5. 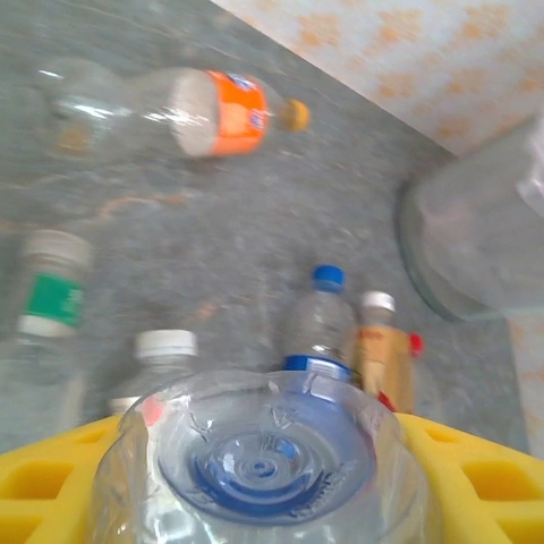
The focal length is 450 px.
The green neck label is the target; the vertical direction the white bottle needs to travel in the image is up.
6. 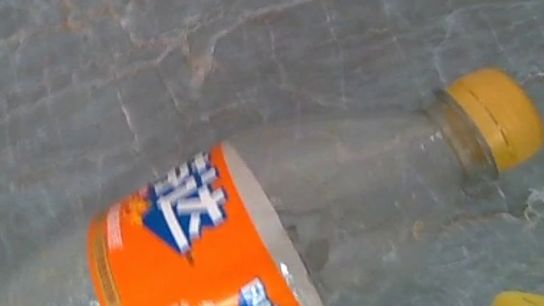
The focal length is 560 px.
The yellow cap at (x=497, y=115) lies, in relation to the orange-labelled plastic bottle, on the right side of it in the image.
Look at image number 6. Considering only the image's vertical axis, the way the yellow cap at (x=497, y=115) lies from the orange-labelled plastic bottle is up.
